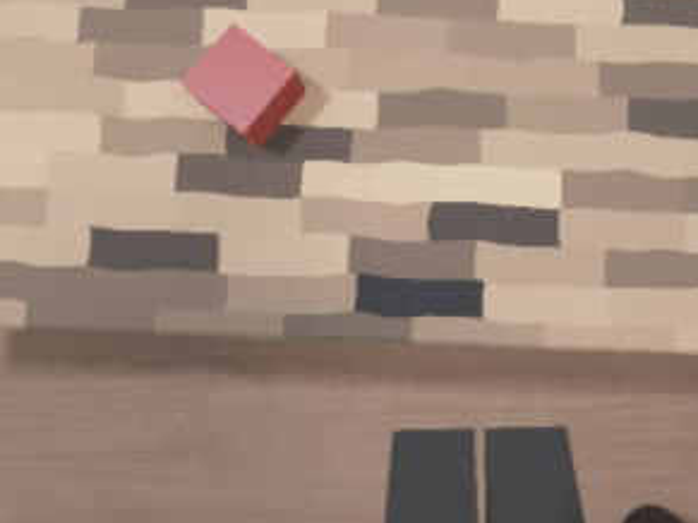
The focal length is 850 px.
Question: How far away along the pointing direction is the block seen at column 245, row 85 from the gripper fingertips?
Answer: 263 mm.

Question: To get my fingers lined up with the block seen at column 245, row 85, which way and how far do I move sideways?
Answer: Left 85 mm.

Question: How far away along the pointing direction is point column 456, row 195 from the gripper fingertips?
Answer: 272 mm.

